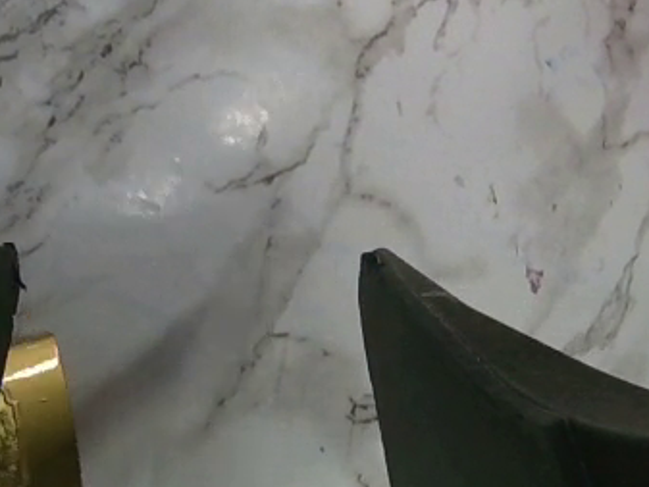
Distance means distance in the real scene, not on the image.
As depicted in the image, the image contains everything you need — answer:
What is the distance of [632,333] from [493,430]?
7.93 inches

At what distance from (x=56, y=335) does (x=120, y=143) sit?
4.3cm

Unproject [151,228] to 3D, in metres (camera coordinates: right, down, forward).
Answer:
(-0.039, -0.003, 0.165)

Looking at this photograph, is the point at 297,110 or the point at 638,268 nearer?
the point at 297,110

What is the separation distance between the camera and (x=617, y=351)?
0.865ft

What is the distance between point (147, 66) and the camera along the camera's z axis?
0.16m

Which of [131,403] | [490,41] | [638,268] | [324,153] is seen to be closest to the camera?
[131,403]

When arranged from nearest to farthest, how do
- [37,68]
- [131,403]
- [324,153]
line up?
1. [37,68]
2. [131,403]
3. [324,153]

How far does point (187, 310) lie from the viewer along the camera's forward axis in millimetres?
172

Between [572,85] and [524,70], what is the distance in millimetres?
21

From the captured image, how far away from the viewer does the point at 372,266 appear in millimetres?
143

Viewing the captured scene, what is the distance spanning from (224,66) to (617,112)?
0.14 metres

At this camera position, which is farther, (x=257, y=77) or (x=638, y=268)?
(x=638, y=268)

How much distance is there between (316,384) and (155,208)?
0.06m

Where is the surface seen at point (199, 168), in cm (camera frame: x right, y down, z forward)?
(-2.9, -1.7, 17.0)

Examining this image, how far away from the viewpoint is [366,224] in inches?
7.84

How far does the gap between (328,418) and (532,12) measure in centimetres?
13.0

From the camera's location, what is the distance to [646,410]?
7.9 centimetres

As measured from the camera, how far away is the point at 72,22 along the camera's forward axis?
149 mm

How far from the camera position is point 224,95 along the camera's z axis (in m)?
0.17

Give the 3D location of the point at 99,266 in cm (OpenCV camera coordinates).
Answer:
(-4.8, 0.5, 15.9)

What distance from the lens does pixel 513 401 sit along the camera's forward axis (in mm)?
82

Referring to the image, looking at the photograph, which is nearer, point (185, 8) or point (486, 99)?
point (185, 8)
